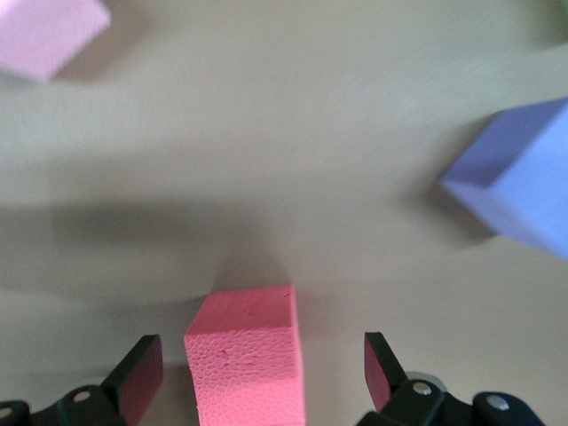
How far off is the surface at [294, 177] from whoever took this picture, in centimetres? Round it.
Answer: It's roughly 23 centimetres from the lens.
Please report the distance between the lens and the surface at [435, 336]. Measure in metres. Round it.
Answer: I'd estimate 0.25 metres.
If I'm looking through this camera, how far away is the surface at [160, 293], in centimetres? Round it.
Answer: Roughly 25 centimetres from the viewpoint.
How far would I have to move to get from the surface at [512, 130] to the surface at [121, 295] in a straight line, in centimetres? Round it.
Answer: 27 centimetres
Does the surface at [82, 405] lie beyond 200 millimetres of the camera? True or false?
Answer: False
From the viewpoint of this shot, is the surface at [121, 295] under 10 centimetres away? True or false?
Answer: False
